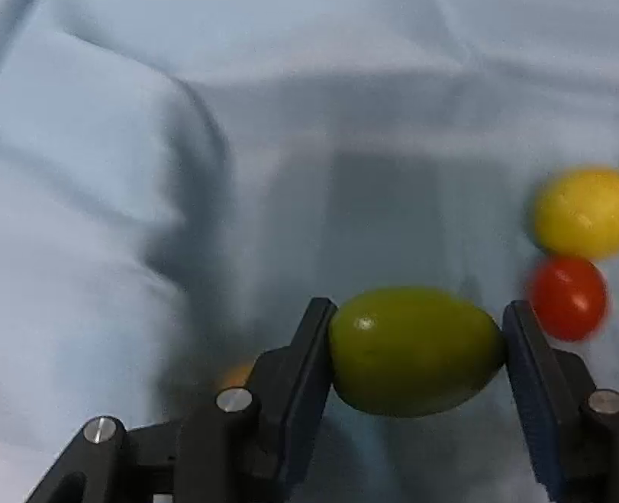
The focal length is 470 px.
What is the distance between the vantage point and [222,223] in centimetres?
16.2

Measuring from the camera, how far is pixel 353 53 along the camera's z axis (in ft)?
0.51

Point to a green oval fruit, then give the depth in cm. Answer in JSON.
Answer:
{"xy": [417, 349], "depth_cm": 9.9}

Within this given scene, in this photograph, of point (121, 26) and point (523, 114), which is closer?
point (523, 114)

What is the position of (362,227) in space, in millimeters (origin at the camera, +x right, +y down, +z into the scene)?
(19, -9, 162)

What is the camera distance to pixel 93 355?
0.12 metres

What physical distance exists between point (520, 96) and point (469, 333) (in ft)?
0.38

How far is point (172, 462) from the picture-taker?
0.256ft

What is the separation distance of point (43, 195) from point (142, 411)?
0.08m

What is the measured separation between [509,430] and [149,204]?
130mm

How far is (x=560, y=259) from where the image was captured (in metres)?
0.14

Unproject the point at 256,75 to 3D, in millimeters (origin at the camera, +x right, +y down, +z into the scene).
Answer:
(-20, -60, 156)

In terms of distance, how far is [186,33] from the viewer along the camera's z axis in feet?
0.62

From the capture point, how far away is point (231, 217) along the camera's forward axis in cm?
16.4

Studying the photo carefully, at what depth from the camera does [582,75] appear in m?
0.16

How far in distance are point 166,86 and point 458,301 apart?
0.12 metres

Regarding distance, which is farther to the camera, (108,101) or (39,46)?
(39,46)

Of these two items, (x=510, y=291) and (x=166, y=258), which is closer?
(x=166, y=258)
